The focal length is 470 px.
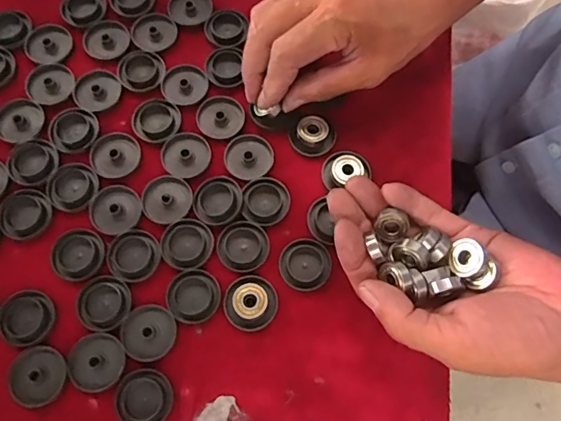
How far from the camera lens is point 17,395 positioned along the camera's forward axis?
28.1 cm

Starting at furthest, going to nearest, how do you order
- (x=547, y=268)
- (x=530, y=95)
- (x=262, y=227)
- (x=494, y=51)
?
(x=494, y=51) → (x=530, y=95) → (x=262, y=227) → (x=547, y=268)

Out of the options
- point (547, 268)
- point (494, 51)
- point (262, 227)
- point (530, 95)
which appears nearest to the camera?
point (547, 268)

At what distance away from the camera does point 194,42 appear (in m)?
0.358

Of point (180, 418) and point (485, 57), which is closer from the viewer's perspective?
point (180, 418)

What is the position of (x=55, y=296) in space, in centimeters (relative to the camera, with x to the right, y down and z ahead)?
(-14.1, 5.4, 30.1)

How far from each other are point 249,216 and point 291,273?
0.155 feet

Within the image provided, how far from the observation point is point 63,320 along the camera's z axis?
0.295 metres

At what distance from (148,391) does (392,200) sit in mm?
184

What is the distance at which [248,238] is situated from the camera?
0.311m

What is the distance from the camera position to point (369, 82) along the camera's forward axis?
309 millimetres

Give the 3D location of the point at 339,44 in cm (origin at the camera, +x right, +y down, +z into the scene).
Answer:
(3.5, -9.8, 27.9)

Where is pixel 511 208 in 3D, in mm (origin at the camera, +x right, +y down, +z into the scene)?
(203, -2, 408)

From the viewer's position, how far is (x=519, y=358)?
0.222 m

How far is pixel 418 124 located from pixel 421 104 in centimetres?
1.6

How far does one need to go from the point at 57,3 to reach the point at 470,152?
0.390 metres

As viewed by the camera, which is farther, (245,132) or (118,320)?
(245,132)

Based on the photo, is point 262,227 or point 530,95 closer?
point 262,227

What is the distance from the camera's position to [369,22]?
271 mm

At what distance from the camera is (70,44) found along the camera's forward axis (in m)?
0.358

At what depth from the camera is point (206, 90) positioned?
1.130 ft

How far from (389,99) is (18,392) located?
1.010ft

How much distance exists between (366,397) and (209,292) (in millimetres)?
116
